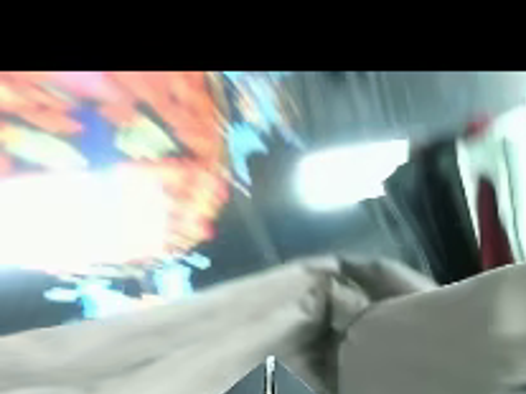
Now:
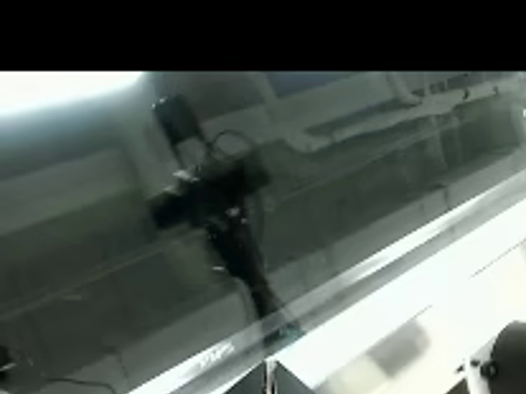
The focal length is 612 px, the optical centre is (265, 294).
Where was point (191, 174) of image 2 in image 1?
out of view
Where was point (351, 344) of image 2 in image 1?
out of view
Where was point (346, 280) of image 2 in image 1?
out of view
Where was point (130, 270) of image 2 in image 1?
out of view
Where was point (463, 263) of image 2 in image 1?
out of view
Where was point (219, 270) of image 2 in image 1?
out of view
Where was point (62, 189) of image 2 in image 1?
out of view
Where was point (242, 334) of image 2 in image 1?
out of view
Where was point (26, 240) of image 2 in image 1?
out of view
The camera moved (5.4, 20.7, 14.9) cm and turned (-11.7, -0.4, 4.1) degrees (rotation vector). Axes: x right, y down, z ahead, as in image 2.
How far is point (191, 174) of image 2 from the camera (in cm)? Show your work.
In image 1: out of view, so can't triangulate
Depth ≈ 38.8 cm
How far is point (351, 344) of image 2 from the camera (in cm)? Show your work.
In image 1: out of view, so can't triangulate
Depth ≈ 48.3 cm
